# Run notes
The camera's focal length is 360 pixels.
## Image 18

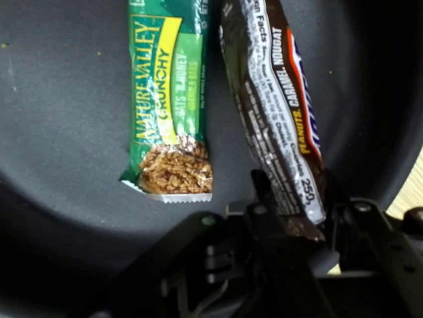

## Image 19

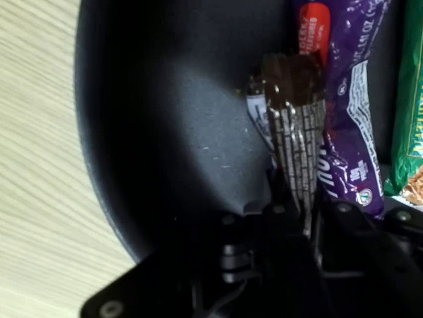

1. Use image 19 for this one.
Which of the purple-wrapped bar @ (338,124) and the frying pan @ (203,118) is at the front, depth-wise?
The purple-wrapped bar.
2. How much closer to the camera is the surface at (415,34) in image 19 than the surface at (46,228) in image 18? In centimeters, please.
7.7 cm.
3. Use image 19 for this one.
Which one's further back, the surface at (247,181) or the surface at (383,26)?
The surface at (247,181).
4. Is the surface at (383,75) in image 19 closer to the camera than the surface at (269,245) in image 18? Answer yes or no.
No.
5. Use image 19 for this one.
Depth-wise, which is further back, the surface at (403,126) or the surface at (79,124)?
The surface at (403,126).
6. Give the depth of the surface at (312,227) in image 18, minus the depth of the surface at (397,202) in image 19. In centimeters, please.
-5.7 cm.
